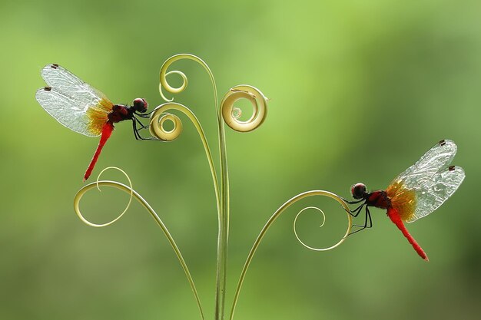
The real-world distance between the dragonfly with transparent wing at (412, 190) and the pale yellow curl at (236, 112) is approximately 0.033 m.
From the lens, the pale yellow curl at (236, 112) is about 0.154 m away.
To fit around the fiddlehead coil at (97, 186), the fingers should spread 0.010 m.
